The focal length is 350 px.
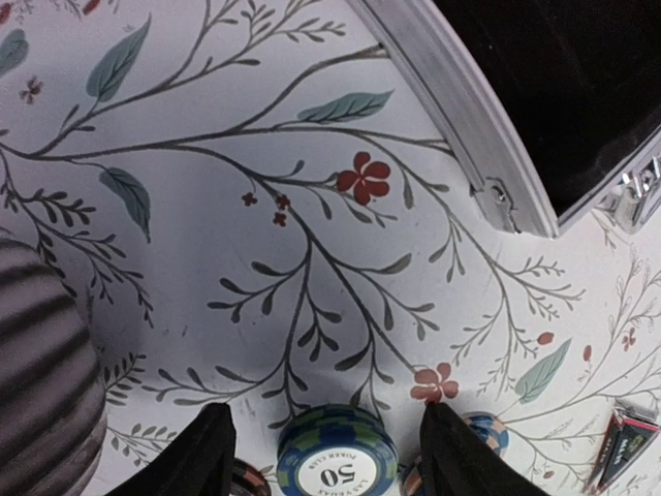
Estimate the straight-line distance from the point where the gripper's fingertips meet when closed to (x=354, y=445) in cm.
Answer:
1.4

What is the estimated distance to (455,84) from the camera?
0.076 m

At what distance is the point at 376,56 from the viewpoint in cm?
9.9

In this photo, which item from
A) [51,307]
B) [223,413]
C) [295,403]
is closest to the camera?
[51,307]

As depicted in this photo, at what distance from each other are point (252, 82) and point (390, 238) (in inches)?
2.51

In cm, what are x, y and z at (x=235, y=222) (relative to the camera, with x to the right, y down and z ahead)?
(-2.7, -0.6, 10.2)

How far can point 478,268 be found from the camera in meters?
0.110

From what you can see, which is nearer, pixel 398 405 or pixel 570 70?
pixel 570 70

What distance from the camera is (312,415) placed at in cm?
10.7

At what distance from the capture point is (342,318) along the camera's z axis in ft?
0.355

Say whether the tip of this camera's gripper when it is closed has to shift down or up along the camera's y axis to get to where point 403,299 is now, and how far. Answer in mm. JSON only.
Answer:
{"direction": "up", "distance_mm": 34}

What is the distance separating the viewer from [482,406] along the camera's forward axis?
0.118 metres

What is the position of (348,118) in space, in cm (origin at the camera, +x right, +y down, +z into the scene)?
(0.6, -3.7, 10.1)

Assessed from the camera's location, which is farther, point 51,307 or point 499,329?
point 499,329

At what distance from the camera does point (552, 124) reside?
3.50 inches

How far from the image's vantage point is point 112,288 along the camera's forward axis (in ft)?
0.330

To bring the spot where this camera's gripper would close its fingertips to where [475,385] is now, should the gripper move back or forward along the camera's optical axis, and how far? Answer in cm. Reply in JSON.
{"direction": "forward", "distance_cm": 2.3}

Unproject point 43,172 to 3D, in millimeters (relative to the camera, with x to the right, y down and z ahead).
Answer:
(-98, -25, 93)

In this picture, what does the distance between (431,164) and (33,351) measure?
4.73 inches

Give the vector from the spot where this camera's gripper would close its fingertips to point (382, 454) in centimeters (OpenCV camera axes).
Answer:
(1.7, 1.6, 0.4)

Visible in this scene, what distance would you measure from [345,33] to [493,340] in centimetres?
11.6

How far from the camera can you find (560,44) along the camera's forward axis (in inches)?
3.27

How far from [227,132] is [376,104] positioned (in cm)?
4.6

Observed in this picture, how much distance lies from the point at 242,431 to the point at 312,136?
10.2 cm

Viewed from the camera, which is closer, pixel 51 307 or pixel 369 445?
pixel 51 307

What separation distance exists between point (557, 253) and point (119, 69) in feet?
0.549

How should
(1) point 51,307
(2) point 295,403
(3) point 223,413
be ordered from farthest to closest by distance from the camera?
(2) point 295,403
(3) point 223,413
(1) point 51,307
